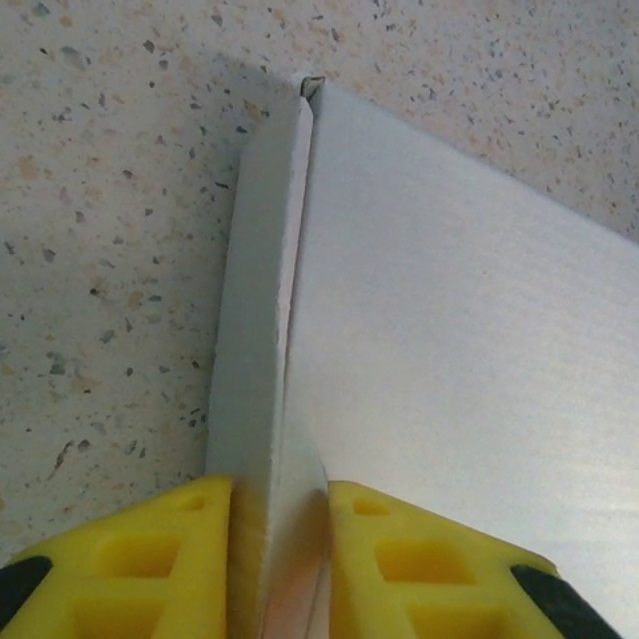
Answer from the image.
Tell me the end-effector-frame translation to the white paper box located at (483, 356). Use cm. No need to be exact.
=> Right: 5 centimetres; up: 1 centimetre; forward: 4 centimetres.
